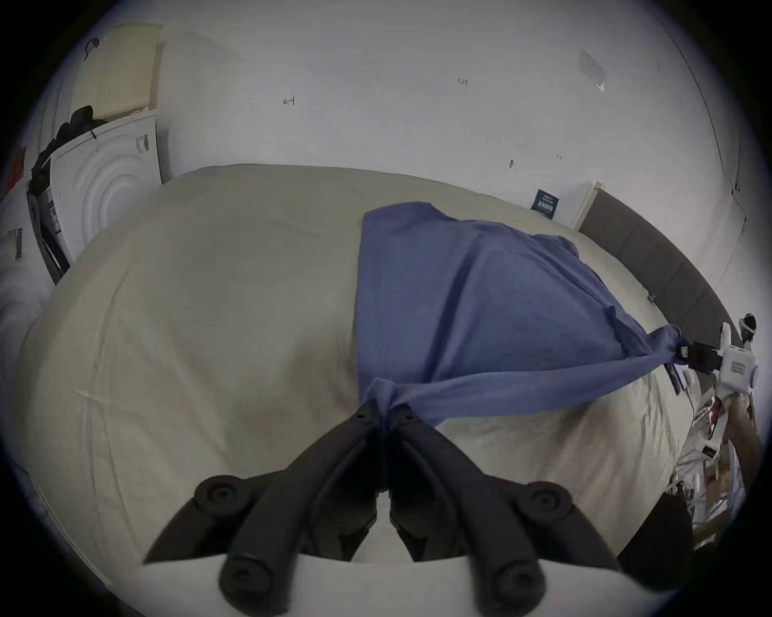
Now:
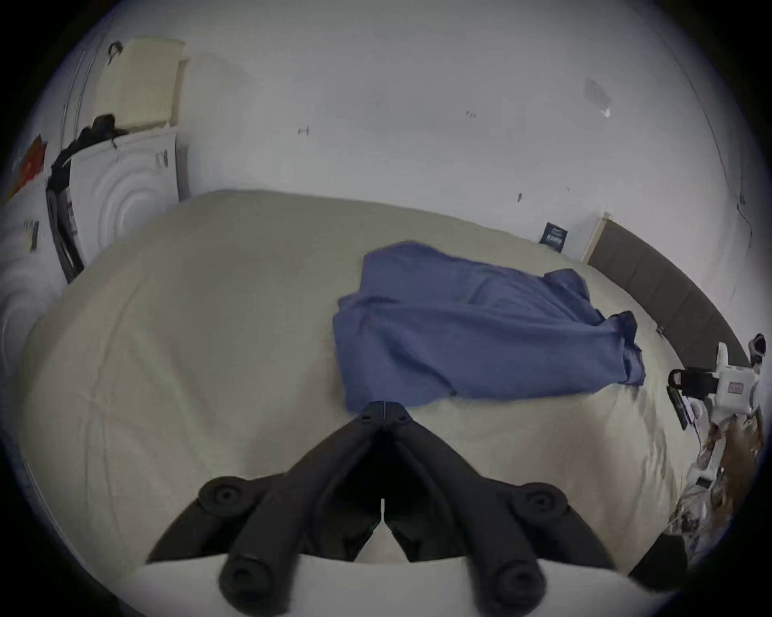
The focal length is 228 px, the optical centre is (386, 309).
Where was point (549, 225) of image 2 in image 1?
[540, 192]
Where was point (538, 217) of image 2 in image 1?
[530, 185]
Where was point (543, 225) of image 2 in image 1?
[534, 191]
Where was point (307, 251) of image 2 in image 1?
[303, 216]
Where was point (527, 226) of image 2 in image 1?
[519, 193]
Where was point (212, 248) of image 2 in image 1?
[203, 222]
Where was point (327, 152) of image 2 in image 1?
[315, 121]
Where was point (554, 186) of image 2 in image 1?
[546, 154]
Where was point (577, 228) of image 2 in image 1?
[568, 196]
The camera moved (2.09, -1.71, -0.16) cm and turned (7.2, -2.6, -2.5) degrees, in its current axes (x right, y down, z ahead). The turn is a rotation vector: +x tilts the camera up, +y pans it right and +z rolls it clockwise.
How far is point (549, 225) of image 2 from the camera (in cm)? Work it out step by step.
Same point in image 1: (540, 192)
Lens distortion: too large to triangulate
Estimated depth ≈ 94.3 cm
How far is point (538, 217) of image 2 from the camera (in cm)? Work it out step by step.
Same point in image 1: (530, 185)
Lens distortion: too large to triangulate
Estimated depth ≈ 92.5 cm
